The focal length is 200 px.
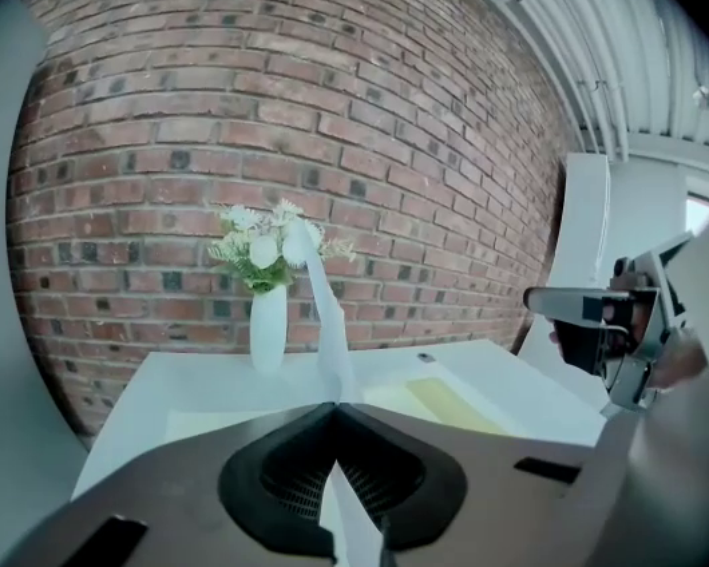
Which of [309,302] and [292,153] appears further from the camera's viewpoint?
[309,302]

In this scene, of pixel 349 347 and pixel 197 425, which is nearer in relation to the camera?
pixel 197 425

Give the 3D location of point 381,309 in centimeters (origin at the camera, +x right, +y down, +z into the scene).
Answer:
(7.6, 7.1, 55.0)

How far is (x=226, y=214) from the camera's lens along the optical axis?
22.6 cm

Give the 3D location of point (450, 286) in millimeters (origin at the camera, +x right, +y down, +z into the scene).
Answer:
(320, 7, 656)

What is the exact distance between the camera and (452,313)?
704 mm

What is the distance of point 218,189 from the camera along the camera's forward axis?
30.8 centimetres

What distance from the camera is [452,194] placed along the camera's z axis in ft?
1.825

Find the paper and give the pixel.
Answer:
[329,326]

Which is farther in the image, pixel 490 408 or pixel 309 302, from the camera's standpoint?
pixel 309 302

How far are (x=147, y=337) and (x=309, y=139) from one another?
53.6cm

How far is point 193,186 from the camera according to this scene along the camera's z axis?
0.933 ft

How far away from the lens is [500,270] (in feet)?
2.593

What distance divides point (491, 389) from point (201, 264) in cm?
76.0

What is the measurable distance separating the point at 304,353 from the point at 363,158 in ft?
1.551

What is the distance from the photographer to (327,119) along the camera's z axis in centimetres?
35.7

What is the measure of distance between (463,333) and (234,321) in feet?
2.694

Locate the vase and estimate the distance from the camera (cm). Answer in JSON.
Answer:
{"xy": [269, 329], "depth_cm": 34.6}

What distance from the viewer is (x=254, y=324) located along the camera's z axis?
334 millimetres
